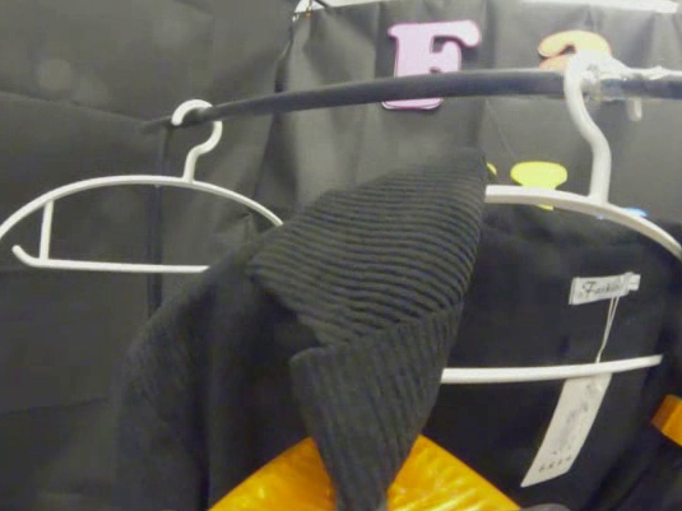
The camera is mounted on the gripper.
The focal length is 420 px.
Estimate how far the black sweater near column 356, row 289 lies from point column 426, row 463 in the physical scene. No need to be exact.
6 cm.

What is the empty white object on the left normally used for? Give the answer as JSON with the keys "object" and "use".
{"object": "clothes hanger", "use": "hanging up clothes"}

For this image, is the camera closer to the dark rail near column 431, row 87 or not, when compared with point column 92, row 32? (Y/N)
Y.

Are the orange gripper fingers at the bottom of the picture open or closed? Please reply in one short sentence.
The gripper looks closed, pinching the dark fabric between its orange fingers.

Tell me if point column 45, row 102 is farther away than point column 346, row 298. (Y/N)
Y.

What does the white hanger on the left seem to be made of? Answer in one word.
Plastic

